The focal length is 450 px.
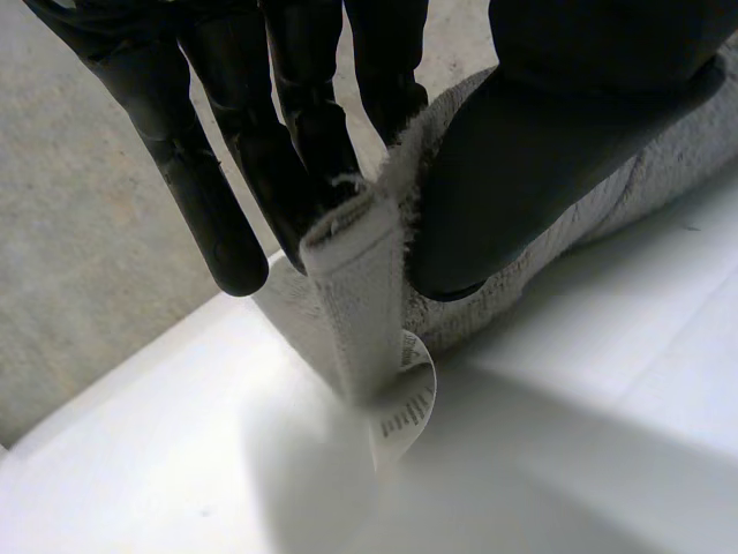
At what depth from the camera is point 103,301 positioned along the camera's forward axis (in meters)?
0.537

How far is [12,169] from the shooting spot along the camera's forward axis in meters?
0.490

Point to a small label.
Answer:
(407,403)

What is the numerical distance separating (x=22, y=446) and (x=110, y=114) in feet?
1.233

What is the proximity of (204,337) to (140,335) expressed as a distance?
0.433ft

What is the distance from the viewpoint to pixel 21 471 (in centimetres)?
40.1

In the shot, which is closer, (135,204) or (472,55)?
(135,204)

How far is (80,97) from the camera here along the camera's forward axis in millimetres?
509

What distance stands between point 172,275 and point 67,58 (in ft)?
0.873

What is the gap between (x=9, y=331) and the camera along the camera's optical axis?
50.2 cm

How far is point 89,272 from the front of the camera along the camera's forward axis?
20.80 inches

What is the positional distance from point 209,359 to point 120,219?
9.31 inches

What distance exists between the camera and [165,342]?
0.531m

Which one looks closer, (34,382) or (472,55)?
(34,382)

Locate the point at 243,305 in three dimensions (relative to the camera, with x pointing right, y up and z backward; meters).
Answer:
(-0.139, -0.027, -0.499)

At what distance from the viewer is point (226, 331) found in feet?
1.511

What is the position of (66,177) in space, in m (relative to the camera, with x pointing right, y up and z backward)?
(-0.346, 0.118, -0.511)
